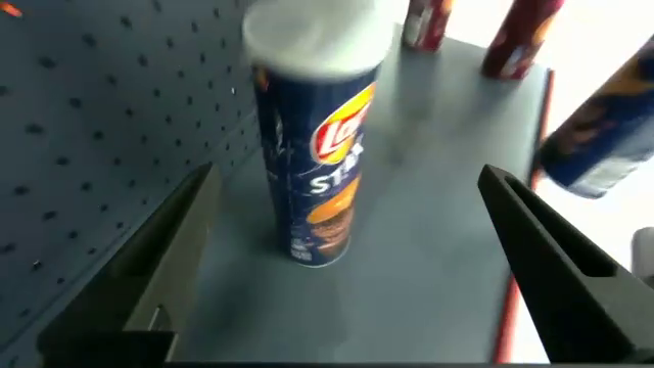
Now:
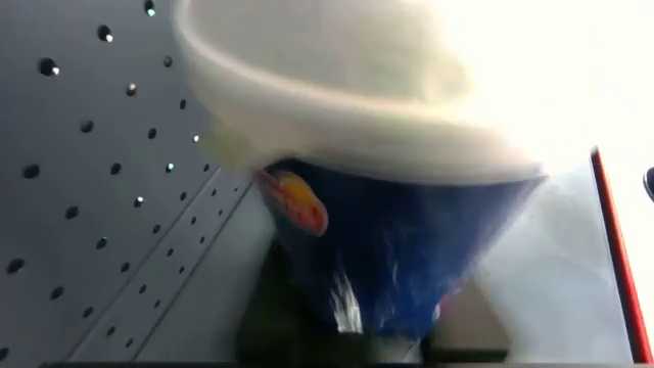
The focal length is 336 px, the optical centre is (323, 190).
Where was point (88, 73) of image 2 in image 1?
[186, 45]
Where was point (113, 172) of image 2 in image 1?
[189, 102]
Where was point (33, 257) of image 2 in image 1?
[151, 138]
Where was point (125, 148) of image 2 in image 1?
[197, 89]
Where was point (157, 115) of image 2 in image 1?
[216, 73]
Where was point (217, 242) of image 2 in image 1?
[243, 167]
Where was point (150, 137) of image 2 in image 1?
[210, 86]
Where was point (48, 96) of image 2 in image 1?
[168, 55]
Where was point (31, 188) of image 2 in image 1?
[155, 101]
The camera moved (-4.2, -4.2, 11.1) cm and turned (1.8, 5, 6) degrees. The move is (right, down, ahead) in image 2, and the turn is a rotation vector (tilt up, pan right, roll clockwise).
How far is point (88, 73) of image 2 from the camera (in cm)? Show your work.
In image 1: (186, 45)
Lens distortion: small
Corrected for the turn = (186, 45) rotated by (-1.8, -5, -6) degrees = (138, 69)
Shift in x = 138 - 88 = 50 px
Pixels from centre = 138 - 323 = -185 px
Depth = (focal length * move right - pixels from centre * move ahead) / shift = (336 * (-4.2) - (-185) * 11.1) / 50 = (-1411.2 - (-2053.5)) / 50 = 642.3 / 50 = 12.8 cm
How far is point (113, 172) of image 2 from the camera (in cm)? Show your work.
In image 1: (189, 102)
Lens distortion: small
Corrected for the turn = (189, 102) rotated by (-1.8, -5, -6) degrees = (147, 126)
Shift in y = 126 - 172 = -46 px
Pixels from centre = 126 - 190 = -64 px
Depth = (focal length * move down - pixels from centre * move ahead) / shift = (336 * (-4.2) - (-64) * 11.1) / (-46) = (-1411.2 - (-710.4)) / (-46) = -700.8 / (-46) = 15.2 cm
